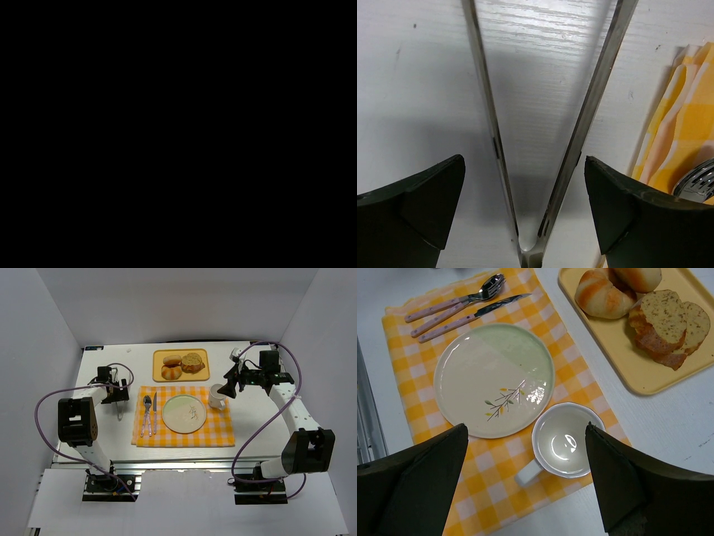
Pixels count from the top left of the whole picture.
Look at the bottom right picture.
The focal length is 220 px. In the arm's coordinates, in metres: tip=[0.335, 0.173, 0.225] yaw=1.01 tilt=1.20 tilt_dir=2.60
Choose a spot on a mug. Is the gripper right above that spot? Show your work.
Mug: at (567, 440)
Spot straight below the gripper: (534, 447)
Gap right in the image ≈ 0.046 m
Gap up in the image ≈ 0.021 m
Image right, in the arm's axes = (cos(yaw), sin(yaw)) = (cos(1.01), sin(1.01)) = (0.532, 0.847)
Image up, in the arm's axes = (-sin(yaw), cos(yaw)) = (-0.847, 0.532)
Move = gap right × image right + gap up × image up = 0.046 × (0.532, 0.847) + 0.021 × (-0.847, 0.532) = (0.007, 0.050) m
New position = tip + move = (0.335, 0.173) + (0.007, 0.050) = (0.342, 0.223) m
Length of the move = √(0.007² + 0.050²) = 0.050 m
Lined up (within 0.02 m)? 0.050 ≥ 0.02, so no
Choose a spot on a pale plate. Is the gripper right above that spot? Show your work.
Pale plate: at (494, 380)
Spot straight below the gripper: (534, 447)
Gap right in the image ≈ -0.077 m
Gap up in the image ≈ 0.126 m
Image right, in the arm's axes = (cos(yaw), sin(yaw)) = (cos(1.01), sin(1.01)) = (0.532, 0.847)
Image up, in the arm's axes = (-sin(yaw), cos(yaw)) = (-0.847, 0.532)
Move = gap right × image right + gap up × image up = -0.077 × (0.532, 0.847) + 0.126 × (-0.847, 0.532) = (-0.148, 0.002) m
New position = tip + move = (0.335, 0.173) + (-0.148, 0.002) = (0.187, 0.175) m
Length of the move = √((-0.148)² + 0.002²) = 0.148 m
Lined up (within 0.02 m)? 0.148 ≥ 0.02, so no
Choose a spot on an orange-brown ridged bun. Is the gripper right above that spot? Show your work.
Orange-brown ridged bun: at (602, 296)
Spot straight below the gripper: (534, 447)
Gap right in the image ≈ 0.109 m
Gap up in the image ≈ 0.256 m
Image right, in the arm's axes = (cos(yaw), sin(yaw)) = (cos(1.01), sin(1.01)) = (0.532, 0.847)
Image up, in the arm's axes = (-sin(yaw), cos(yaw)) = (-0.847, 0.532)
Move = gap right × image right + gap up × image up = 0.109 × (0.532, 0.847) + 0.256 × (-0.847, 0.532) = (-0.159, 0.229) m
New position = tip + move = (0.335, 0.173) + (-0.159, 0.229) = (0.176, 0.402) m
Length of the move = √((-0.159)² + 0.229²) = 0.279 m
Lined up (within 0.02 m)? 0.279 ≥ 0.02, so no
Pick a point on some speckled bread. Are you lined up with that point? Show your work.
Speckled bread: at (669, 327)
Spot straight below the gripper: (534, 447)
Gap right in the image ≈ 0.207 m
Gap up in the image ≈ 0.190 m
Image right, in the arm's axes = (cos(yaw), sin(yaw)) = (cos(1.01), sin(1.01)) = (0.532, 0.847)
Image up, in the arm's axes = (-sin(yaw), cos(yaw)) = (-0.847, 0.532)
Move = gap right × image right + gap up × image up = 0.207 × (0.532, 0.847) + 0.190 × (-0.847, 0.532) = (-0.051, 0.276) m
New position = tip + move = (0.335, 0.173) + (-0.051, 0.276) = (0.284, 0.449) m
Length of the move = √((-0.051)² + 0.276²) = 0.281 m
Lined up (within 0.02 m)? 0.281 ≥ 0.02, so no
